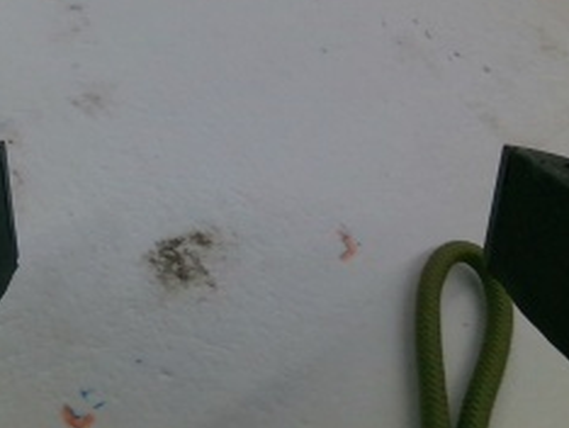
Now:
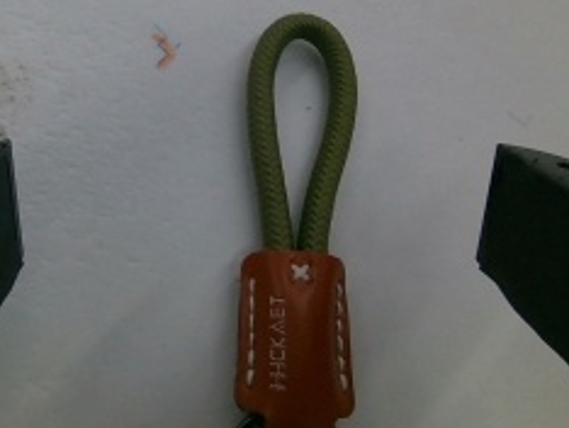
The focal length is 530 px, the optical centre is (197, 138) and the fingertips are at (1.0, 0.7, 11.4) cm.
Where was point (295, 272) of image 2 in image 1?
out of view
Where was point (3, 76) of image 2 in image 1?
[219, 238]
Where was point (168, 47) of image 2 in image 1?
[351, 244]
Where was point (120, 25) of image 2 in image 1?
[313, 217]
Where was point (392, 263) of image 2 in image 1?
out of view
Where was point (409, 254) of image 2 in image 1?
out of view
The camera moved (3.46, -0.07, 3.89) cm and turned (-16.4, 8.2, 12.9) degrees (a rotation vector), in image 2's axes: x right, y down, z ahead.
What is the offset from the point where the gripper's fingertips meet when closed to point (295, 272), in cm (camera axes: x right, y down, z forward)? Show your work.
In image 1: out of view, so can't triangulate
Depth ≈ 11.4 cm
Right of the camera = (x − centre x) × depth ÷ focal length = (295 − 197) × 11.4 ÷ 530 = 2.1 cm
Down from the camera = (y − centre y) × depth ÷ focal length = (272 − 138) × 11.4 ÷ 530 = 2.9 cm
Offset = (right, down, depth) − fingertips = (2.1, 2.9, 11.4) − (1.0, 0.7, 11.4) = (1.1, 2.2, 0.0) cm
Would the fingertips close on that exact spot? no
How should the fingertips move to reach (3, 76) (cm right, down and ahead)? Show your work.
In image 1: (219, 238)
Lens distortion: small
Without the rotation = (219, 238) rotated by (16.4, -8.2, -12.9) degrees = (148, 87)
Disparity in x = 148 − 3 = 145 px
Pixels from centre = 148 − 197 = -49 px
Depth = (focal length × move right − pixels from centre × move ahead) ÷ disparity = (530 × 3.46 − (-49) × 3.89) ÷ 145 = (1833.8 − (-190.61)) ÷ 145 = 2024.41 ÷ 145 = 14.0 cm
Right of the camera = (x − centre x) × depth ÷ focal length = (3 − 197) × 14.0 ÷ 530 = -5.1 cm
Down from the camera = (y − centre y) × depth ÷ focal length = (76 − 138) × 14.0 ÷ 530 = -1.6 cm
Offset = (right, down, depth) − fingertips = (-5.1, -1.6, 14.0) − (1.0, 0.7, 11.4) = (-6.1, -2.3, 2.6) cm
Would the fingertips close on that exact spot? no
